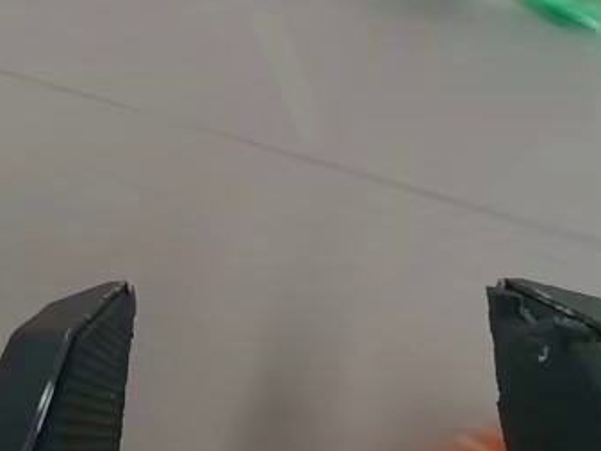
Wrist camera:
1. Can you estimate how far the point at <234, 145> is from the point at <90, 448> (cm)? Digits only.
18.3
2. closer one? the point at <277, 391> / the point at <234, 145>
point at <277, 391>
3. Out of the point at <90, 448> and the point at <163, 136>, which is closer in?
point at <90, 448>
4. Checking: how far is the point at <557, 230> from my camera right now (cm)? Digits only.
27.2
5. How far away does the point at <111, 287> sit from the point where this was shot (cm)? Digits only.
9.3
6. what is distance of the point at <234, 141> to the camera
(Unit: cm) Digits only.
25.0
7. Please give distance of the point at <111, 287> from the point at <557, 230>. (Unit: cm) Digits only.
21.6
